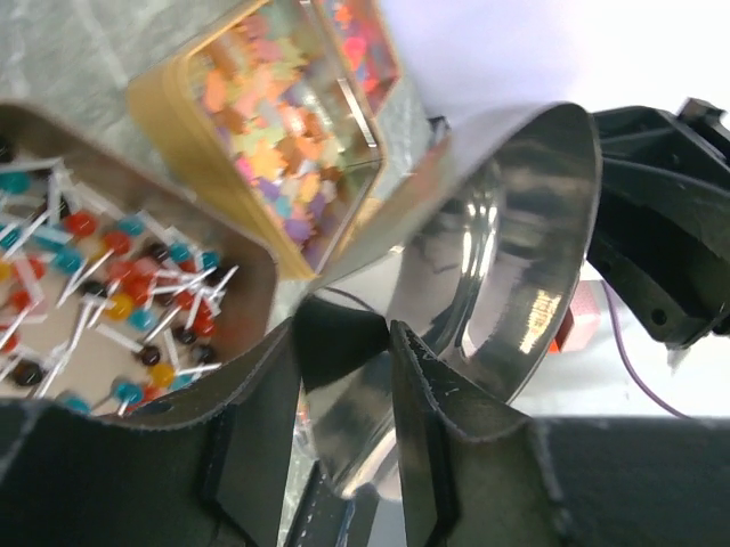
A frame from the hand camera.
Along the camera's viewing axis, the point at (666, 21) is 21.8 in out.
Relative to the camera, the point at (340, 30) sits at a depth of 18.4 in.
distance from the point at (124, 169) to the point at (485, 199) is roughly 7.1 in
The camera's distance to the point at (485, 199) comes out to 7.4 in.
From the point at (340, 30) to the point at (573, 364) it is 51.5 in.
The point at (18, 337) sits 8.6 in from the camera.
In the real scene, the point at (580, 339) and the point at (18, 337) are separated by 36.8 in, point to point.
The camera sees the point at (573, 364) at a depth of 56.3 in.
